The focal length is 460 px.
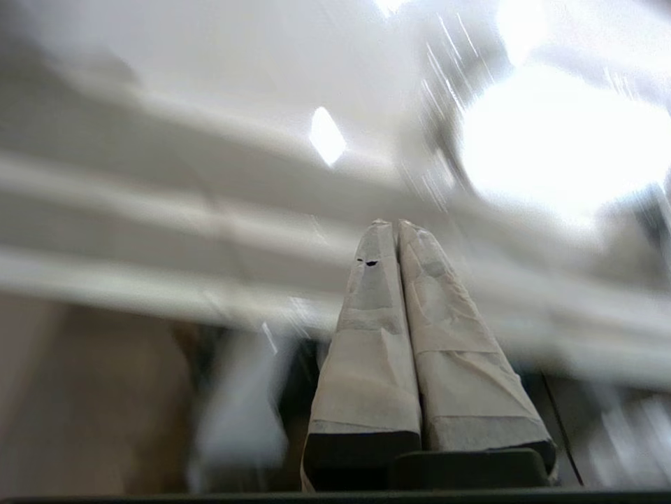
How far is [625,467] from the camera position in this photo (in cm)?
96.1

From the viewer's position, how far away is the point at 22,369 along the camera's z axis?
0.630 m

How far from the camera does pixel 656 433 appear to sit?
1.002 m

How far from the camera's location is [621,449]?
3.264 feet

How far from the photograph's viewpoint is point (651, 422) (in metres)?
1.022
